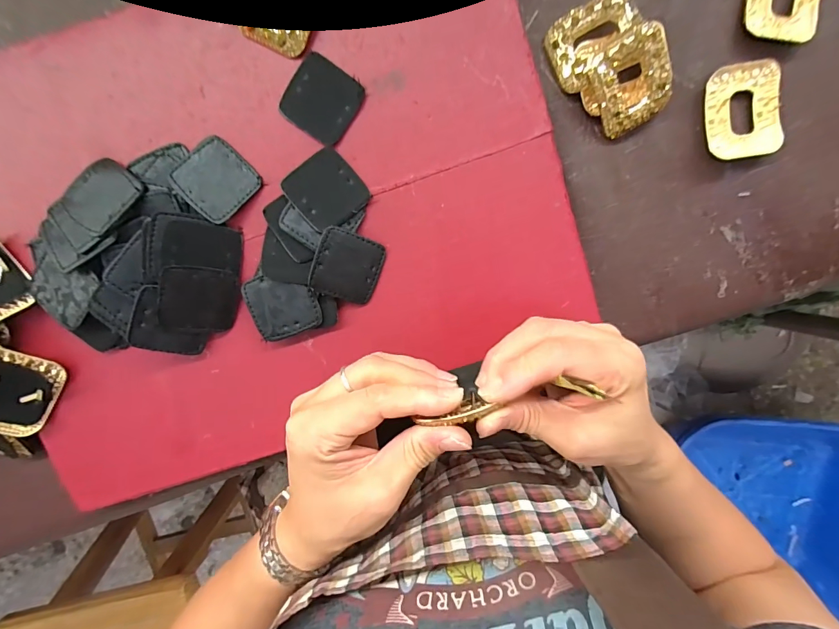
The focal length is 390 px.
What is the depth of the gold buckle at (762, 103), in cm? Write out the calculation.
Edges: (743, 62), (743, 159)
Physical size ≈ 6.5 cm
Size in the image = 159 - 62 = 97 px
Depth = focal length * physical size / size in the image = 390 * 6.5 / 97 = 26.1 cm
